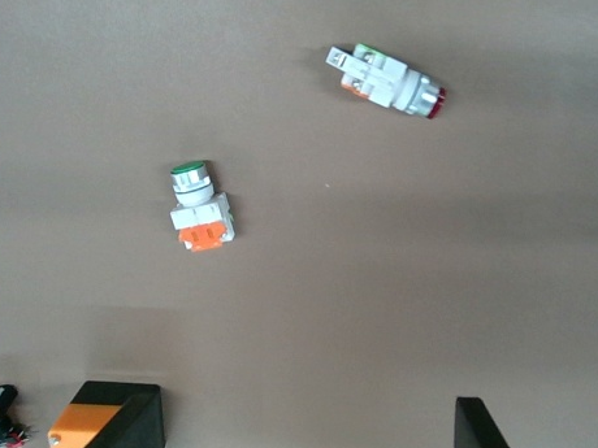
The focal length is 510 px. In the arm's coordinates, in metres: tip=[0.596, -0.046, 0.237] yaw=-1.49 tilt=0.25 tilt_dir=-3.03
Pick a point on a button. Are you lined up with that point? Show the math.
Button: pixel (202, 211)
Spot straight below the gripper: (321, 207)
Error right in the picture ≈ -0.087 m
Error up in the picture ≈ 0.008 m
Picture right, in the arm's axes = (cos(yaw), sin(yaw)) = (cos(-1.49), sin(-1.49)) = (0.081, -0.997)
Picture up, in the arm's axes = (-sin(yaw), cos(yaw)) = (0.997, 0.081)
Move = error right × picture right + error up × picture up = -0.087 × (0.081, -0.997) + 0.008 × (0.997, 0.081) = (0.001, 0.087) m
New position = tip + move = (0.596, -0.046) + (0.001, 0.087) = (0.597, 0.041) m
Length of the move = √(0.001² + 0.087²) = 0.087 m
Lined up (within 0.02 m)? 0.087 ≥ 0.02, so no
